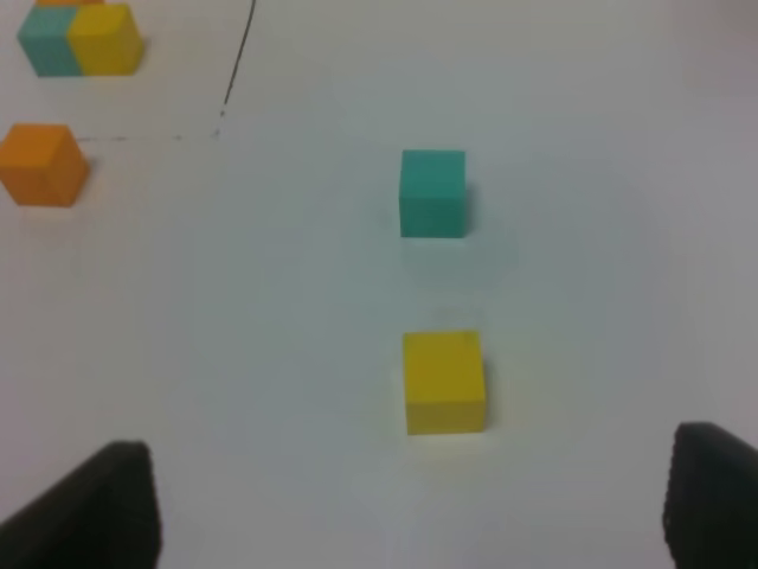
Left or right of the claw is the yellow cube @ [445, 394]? Right
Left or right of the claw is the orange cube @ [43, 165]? Left
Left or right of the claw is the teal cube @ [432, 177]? Right
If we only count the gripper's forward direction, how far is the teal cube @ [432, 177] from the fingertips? 13.1 inches
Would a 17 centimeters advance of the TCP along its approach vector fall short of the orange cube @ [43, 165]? Yes
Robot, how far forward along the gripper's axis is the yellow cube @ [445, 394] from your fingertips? 8.1 inches
